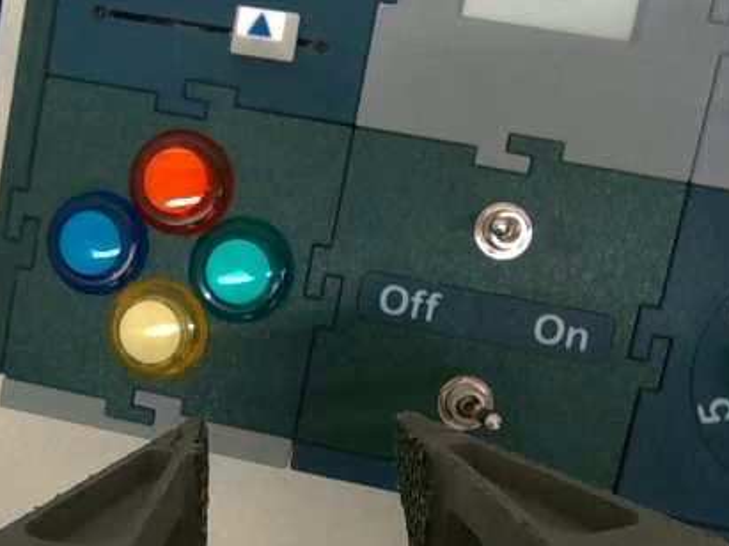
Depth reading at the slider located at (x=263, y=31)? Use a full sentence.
Measured from the camera, the slider located at (x=263, y=31) is 24.2 cm away.
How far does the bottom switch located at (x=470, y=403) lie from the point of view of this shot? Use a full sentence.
Measured from the camera, the bottom switch located at (x=470, y=403) is 24.6 cm away.
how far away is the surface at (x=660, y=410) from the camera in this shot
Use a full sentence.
Measured from the camera, the surface at (x=660, y=410) is 24.9 cm away.
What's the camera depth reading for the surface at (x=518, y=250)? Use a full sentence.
Along the camera's viewing axis, the surface at (x=518, y=250) is 24.6 cm out.
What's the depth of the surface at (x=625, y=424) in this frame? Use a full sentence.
The camera's distance to the surface at (x=625, y=424) comes out to 24.9 cm.
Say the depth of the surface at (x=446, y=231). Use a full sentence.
The estimated depth of the surface at (x=446, y=231) from the camera is 24.6 cm.
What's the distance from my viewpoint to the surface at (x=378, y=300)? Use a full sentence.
The depth of the surface at (x=378, y=300) is 24.6 cm.
